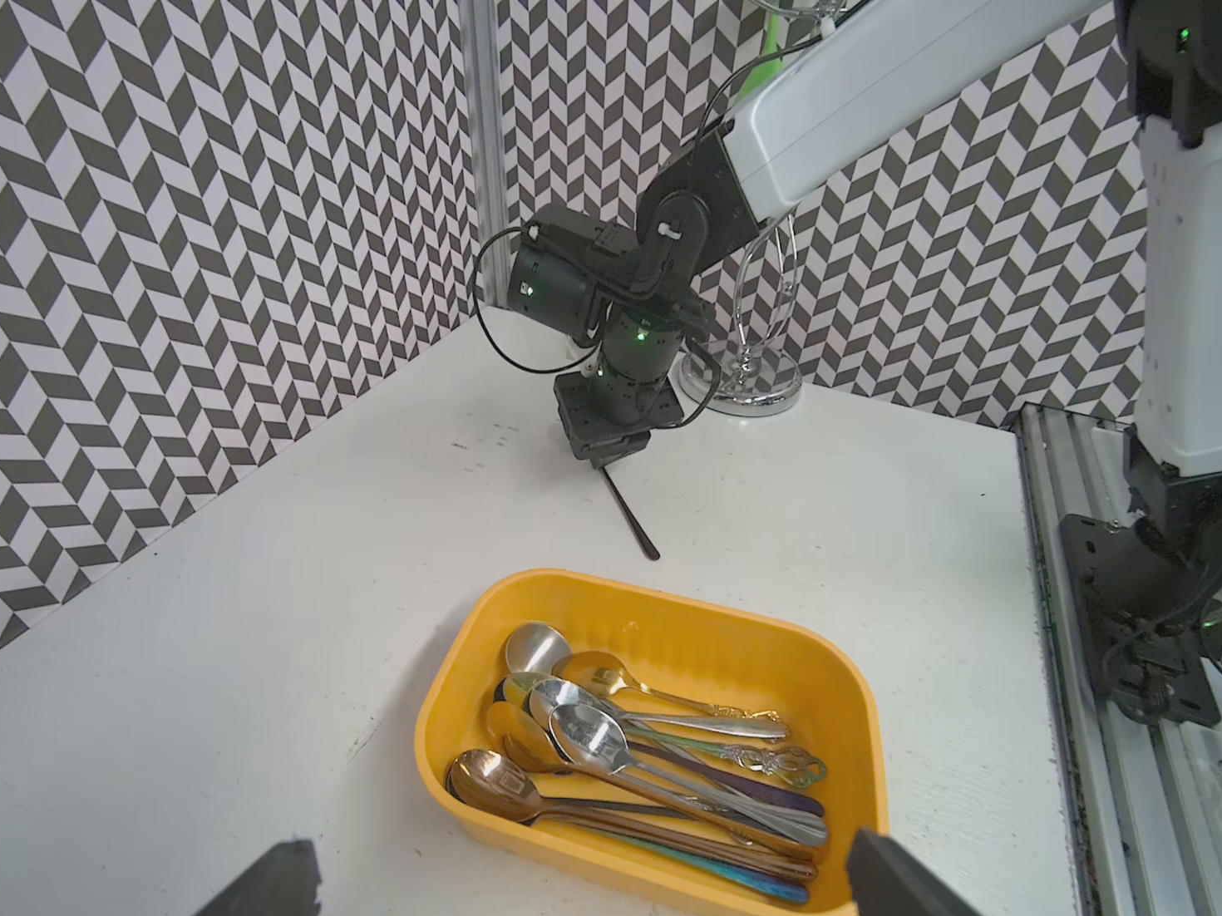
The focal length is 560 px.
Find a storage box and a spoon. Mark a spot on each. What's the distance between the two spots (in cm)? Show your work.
Storage box: at (708, 652), depth ~ 37.5 cm
Spoon: at (592, 670), depth ~ 38.6 cm
Gap across the image ~ 7.8 cm
Depth gap = 38.6 - 37.5 = 1.1 cm
Distance = sqrt(gap across the image**2 + depth gap**2) = sqrt(7.8**2 + 1.1**2) = 7.9 cm
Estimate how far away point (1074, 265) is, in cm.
56.4
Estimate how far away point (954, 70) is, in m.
0.276
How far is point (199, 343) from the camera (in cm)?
49.9
